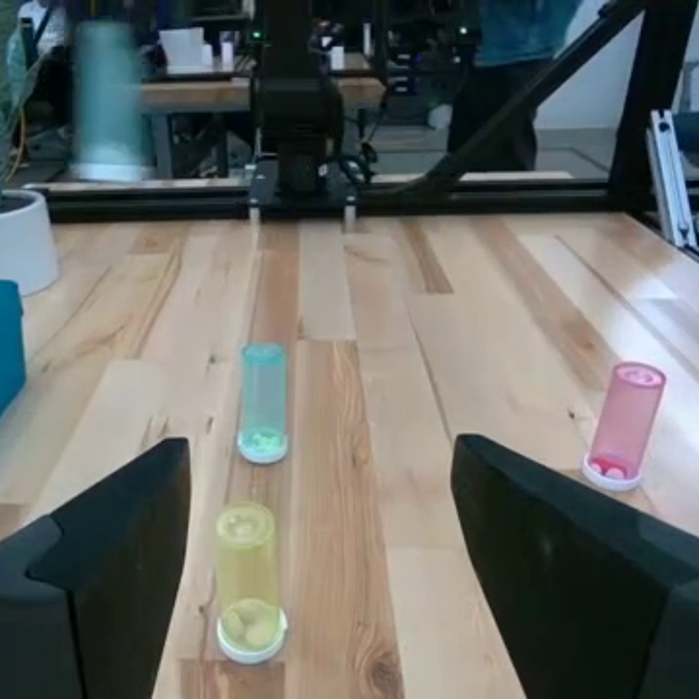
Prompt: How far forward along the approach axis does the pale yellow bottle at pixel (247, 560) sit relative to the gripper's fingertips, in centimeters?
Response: 8.6 centimeters

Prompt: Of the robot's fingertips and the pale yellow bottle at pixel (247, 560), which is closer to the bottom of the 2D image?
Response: the pale yellow bottle at pixel (247, 560)

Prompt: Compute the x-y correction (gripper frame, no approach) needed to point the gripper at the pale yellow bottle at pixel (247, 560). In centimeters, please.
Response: left 1.9 centimeters, then down 8.7 centimeters

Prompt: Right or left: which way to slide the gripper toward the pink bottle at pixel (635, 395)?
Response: right

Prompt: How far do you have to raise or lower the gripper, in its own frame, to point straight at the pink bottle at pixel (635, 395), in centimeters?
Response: down 6.4 centimeters

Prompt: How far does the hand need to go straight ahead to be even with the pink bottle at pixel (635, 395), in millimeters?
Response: 179 millimeters

